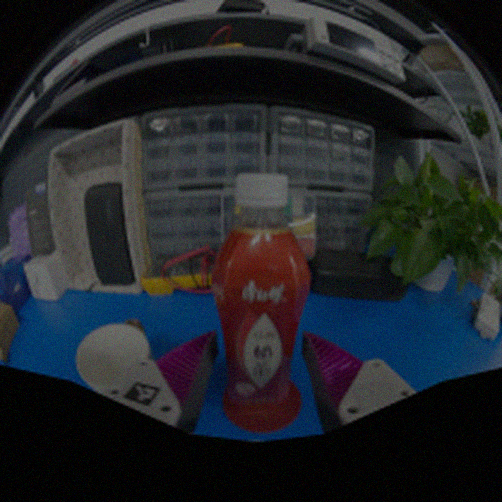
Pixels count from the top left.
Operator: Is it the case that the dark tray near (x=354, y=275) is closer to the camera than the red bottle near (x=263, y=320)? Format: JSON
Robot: {"result": false}
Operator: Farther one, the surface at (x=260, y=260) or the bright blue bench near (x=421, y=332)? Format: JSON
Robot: {"result": "bright blue bench near (x=421, y=332)"}
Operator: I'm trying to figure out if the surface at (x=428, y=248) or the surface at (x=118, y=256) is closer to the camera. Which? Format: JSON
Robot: {"result": "surface at (x=428, y=248)"}
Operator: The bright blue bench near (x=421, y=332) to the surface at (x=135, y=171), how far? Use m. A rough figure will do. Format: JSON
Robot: {"result_m": 0.62}
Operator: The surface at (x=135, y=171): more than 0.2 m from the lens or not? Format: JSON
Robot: {"result": true}
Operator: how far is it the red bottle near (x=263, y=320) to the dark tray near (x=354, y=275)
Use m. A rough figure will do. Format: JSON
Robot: {"result_m": 0.29}
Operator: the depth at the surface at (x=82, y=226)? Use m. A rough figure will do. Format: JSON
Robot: {"result_m": 0.40}
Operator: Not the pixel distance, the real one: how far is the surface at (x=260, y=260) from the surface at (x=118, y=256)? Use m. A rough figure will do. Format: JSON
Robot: {"result_m": 0.38}
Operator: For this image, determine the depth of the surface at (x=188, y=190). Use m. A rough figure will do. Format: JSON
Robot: {"result_m": 0.43}
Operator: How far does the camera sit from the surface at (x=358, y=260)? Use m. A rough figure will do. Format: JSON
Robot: {"result_m": 0.39}
